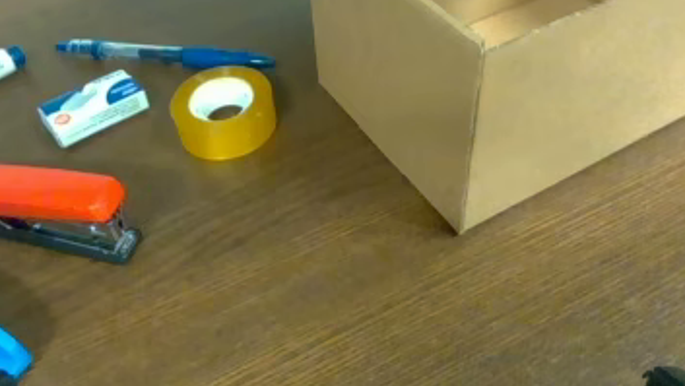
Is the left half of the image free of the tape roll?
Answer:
no
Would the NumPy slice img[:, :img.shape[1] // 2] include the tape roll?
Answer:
yes
